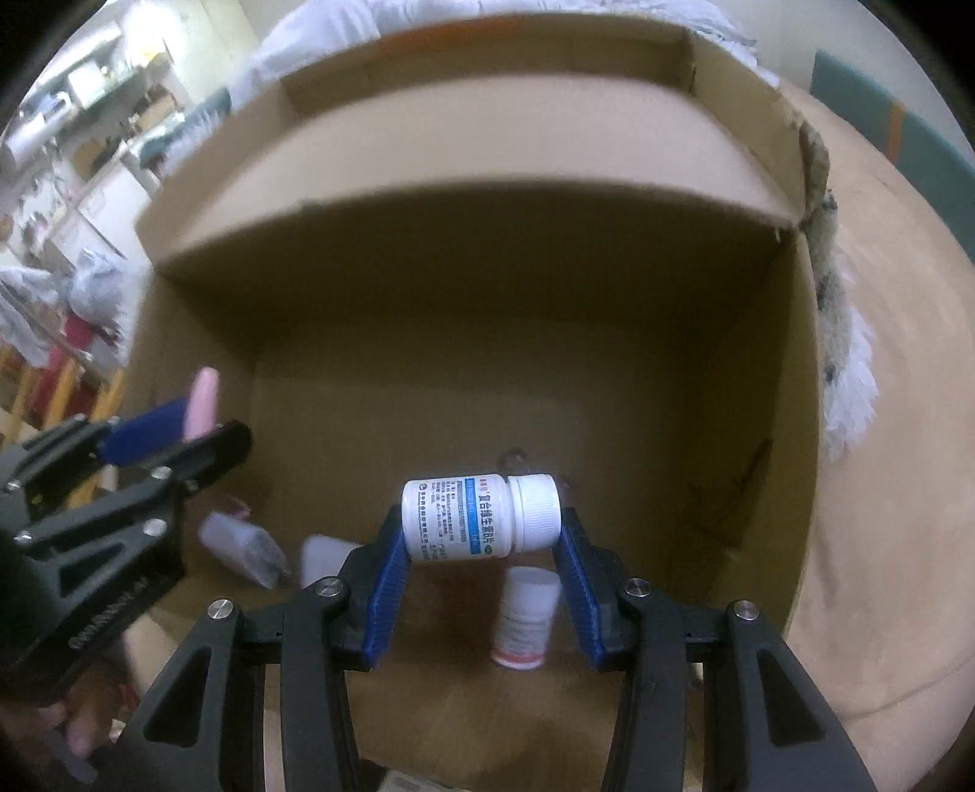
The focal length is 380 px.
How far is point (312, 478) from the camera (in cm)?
20.4
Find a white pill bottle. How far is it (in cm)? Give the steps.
Position in the image: (482, 518)
Edge pixels: (402, 523), (560, 510)
Span in the image = √((560 - 402)² + (523 - 510)²) = 159 px
Actual span ≈ 4.5 cm
Depth = focal length × actual span / span in the image = 380 × 4.5 / 159 = 10.8 cm
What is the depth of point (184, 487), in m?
0.096
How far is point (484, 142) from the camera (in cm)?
10.0
